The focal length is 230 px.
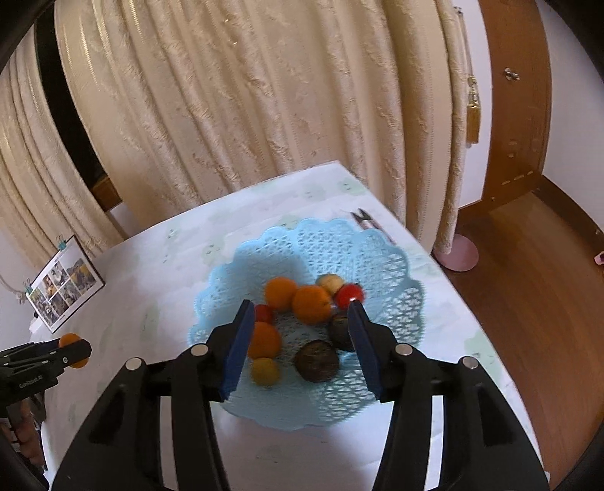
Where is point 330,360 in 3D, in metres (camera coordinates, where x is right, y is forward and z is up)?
(0.026, 0.179, -0.095)

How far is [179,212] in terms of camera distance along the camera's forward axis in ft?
2.312

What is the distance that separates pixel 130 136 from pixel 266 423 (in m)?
0.759

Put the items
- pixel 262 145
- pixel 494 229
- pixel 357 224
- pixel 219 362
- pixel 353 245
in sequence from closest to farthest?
1. pixel 219 362
2. pixel 353 245
3. pixel 357 224
4. pixel 262 145
5. pixel 494 229

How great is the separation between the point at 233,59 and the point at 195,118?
0.628ft

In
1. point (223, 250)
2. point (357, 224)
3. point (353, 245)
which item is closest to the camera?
point (353, 245)

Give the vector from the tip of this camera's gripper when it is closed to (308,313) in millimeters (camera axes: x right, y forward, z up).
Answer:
(7, 80, -24)

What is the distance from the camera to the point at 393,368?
69 mm

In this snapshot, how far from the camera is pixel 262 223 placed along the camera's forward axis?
0.382 meters

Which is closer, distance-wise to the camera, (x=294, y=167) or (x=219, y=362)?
(x=219, y=362)

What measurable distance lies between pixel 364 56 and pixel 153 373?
0.757 metres

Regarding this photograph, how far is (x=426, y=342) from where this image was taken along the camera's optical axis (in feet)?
0.602

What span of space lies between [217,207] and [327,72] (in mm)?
481

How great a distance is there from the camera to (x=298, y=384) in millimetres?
184

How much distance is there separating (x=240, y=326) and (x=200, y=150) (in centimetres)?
68.8

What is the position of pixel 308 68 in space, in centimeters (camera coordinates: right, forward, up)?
(2.6, 52.4, 51.7)

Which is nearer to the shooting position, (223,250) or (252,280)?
(252,280)

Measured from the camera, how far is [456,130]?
582mm

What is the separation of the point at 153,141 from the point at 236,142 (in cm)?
25.9

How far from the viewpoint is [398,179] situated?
2.383 feet

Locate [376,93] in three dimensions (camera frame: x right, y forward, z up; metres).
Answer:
(0.230, 0.551, 0.457)

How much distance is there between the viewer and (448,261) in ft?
3.332

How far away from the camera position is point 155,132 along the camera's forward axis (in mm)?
448

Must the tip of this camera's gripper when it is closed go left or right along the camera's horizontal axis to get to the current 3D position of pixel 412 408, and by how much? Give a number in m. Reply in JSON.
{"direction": "right", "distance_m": 0.030}

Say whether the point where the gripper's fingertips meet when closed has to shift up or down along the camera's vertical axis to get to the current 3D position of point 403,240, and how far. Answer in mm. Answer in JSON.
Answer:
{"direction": "up", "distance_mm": 46}

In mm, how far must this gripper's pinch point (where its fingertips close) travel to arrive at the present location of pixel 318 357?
77

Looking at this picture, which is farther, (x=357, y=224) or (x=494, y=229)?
(x=494, y=229)
